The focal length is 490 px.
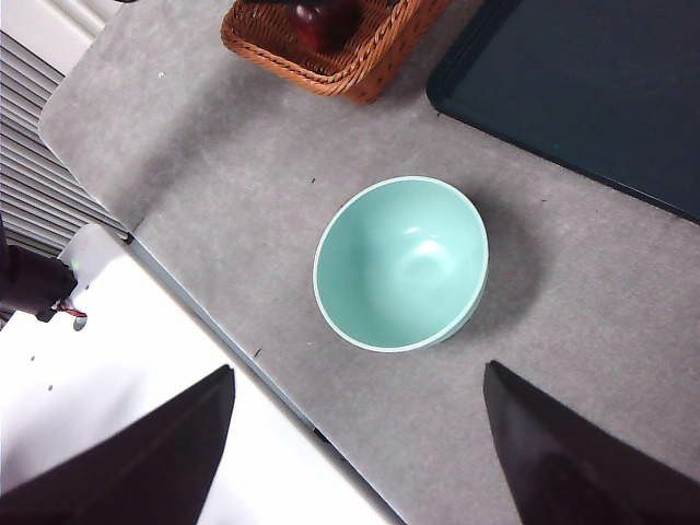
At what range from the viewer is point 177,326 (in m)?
0.450

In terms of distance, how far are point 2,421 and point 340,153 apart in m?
0.446

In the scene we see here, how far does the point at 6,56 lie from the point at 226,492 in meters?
1.363

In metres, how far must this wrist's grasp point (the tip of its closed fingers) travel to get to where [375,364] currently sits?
0.241

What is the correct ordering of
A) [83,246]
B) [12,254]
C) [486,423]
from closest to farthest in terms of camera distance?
[486,423]
[12,254]
[83,246]

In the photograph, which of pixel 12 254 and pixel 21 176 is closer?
pixel 12 254

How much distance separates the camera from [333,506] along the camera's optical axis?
335 millimetres

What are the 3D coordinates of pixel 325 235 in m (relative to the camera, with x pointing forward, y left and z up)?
(0.338, 0.023, 0.017)

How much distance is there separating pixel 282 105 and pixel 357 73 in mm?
135

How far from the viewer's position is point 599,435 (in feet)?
0.279

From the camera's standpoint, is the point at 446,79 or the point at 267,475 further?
the point at 446,79

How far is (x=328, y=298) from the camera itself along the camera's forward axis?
32.6cm

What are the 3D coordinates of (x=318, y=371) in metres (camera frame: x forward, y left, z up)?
(0.376, 0.031, -0.084)

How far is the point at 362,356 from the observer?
36.6 centimetres

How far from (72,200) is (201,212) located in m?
1.250

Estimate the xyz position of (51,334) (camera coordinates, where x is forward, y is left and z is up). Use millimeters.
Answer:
(522, 323, -77)

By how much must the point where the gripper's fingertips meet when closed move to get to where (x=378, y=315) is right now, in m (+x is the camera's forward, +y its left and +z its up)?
(0.227, -0.013, -0.009)

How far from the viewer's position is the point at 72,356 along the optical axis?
49.6 cm

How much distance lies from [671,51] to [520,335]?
22.2 cm

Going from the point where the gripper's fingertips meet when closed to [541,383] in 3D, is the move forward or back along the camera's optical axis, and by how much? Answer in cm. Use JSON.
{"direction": "forward", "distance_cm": 18.4}

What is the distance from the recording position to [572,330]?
1.016 feet

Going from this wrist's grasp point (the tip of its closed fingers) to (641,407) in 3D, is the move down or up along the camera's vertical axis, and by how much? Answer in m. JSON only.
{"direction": "down", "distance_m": 0.053}

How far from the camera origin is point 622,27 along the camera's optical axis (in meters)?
0.361

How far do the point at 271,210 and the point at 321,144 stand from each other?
0.076 meters

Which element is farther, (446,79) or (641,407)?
(446,79)

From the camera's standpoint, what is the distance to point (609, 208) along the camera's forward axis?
0.325 m

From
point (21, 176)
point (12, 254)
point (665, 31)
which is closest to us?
point (665, 31)
